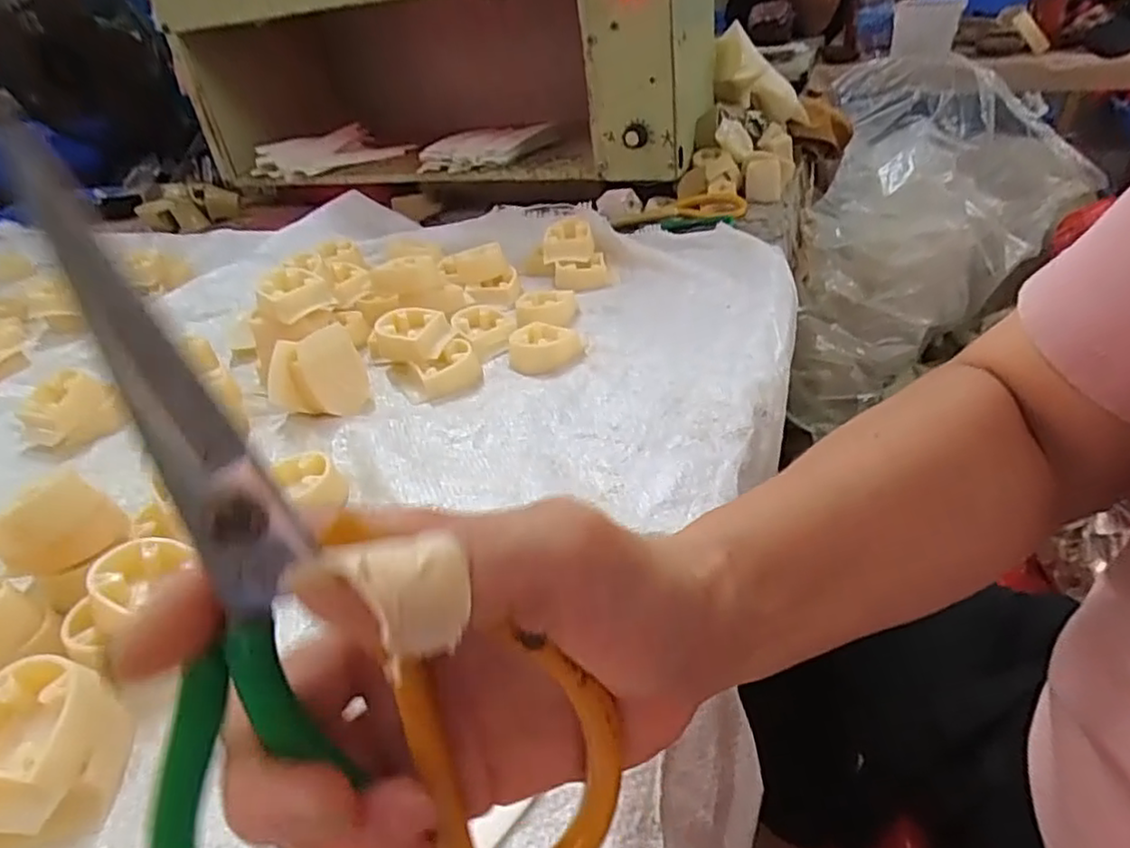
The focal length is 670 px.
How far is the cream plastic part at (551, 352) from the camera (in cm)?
53.6
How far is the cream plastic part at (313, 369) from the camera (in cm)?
49.3
